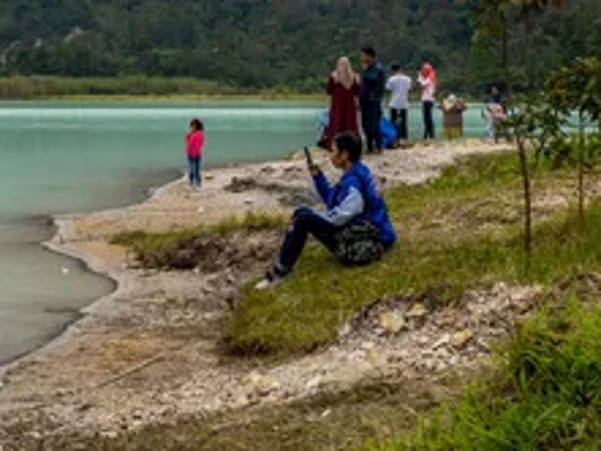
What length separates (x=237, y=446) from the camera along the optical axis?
24.7 ft

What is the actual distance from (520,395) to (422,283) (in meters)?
4.59

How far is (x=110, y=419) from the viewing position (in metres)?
9.10

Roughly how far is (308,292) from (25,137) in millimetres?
55949

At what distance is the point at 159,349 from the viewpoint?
12.0 metres

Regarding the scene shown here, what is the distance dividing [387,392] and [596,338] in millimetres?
2183

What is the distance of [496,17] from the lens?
11942mm

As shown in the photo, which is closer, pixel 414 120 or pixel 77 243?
pixel 77 243

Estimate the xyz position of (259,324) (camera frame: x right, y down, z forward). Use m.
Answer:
(-0.44, 1.02, 11.57)

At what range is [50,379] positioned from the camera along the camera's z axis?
11.1 metres

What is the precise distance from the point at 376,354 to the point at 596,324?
10.7 feet

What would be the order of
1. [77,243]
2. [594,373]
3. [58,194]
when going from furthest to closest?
[58,194] → [77,243] → [594,373]

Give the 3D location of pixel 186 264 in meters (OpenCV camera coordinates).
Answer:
(-1.88, 0.65, 18.05)

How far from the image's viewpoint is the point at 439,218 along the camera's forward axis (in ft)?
49.3

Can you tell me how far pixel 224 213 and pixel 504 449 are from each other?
18.0m

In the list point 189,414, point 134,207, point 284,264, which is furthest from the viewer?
point 134,207

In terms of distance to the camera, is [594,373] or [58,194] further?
[58,194]

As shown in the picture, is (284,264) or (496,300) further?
(284,264)

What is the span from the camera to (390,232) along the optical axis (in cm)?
1290

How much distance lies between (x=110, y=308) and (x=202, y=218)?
8.25m

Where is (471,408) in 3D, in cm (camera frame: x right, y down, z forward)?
(92, 100, 646)

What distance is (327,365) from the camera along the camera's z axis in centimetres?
957

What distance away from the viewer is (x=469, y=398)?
6633 mm
